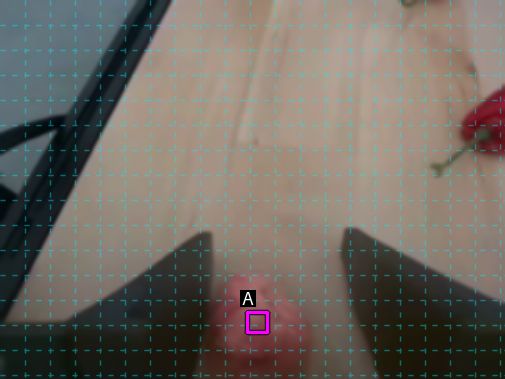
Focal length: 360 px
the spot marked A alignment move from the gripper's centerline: 0.8 cm to the left, 0.2 cm down.
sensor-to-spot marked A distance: 8.0 cm.
